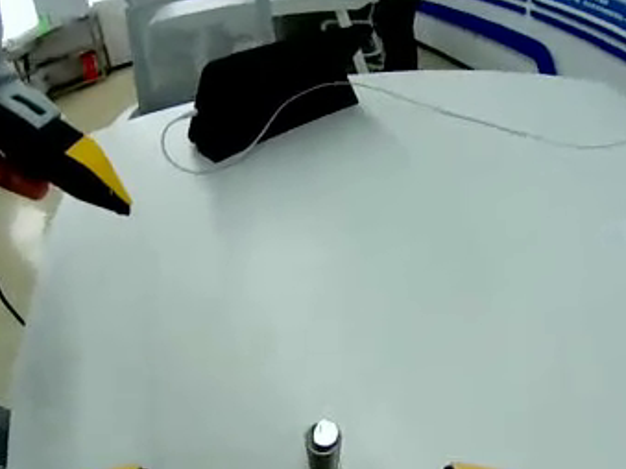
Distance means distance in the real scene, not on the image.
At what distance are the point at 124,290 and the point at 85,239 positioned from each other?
99 mm

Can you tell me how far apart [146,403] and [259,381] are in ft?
0.24

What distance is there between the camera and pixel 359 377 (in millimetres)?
222

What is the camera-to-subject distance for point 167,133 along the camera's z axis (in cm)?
49.4

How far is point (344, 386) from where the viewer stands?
8.56 inches

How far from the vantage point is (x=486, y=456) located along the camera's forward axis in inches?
6.96

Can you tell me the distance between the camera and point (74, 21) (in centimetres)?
309.7

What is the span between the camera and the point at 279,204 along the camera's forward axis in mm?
355

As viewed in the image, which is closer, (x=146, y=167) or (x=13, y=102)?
(x=13, y=102)

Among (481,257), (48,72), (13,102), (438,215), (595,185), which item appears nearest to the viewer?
(13,102)

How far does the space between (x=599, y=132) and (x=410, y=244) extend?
18.92 inches

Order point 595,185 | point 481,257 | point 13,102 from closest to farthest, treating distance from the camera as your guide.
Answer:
point 13,102, point 481,257, point 595,185

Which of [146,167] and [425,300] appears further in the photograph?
[146,167]

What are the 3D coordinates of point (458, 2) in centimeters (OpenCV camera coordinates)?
(123.1, -200.7, 272.1)

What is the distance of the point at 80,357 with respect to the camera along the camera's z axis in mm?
236

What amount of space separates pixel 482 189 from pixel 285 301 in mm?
234

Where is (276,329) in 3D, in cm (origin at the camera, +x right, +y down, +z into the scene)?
(-2.4, 6.3, 25.1)

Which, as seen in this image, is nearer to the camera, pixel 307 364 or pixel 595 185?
pixel 307 364

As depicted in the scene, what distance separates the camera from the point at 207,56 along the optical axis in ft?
3.59

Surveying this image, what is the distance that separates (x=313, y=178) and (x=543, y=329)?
0.25 metres

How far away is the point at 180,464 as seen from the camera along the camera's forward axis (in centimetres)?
18.1

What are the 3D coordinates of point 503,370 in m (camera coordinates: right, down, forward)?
(0.124, 0.083, 0.218)

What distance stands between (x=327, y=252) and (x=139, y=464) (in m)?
0.20
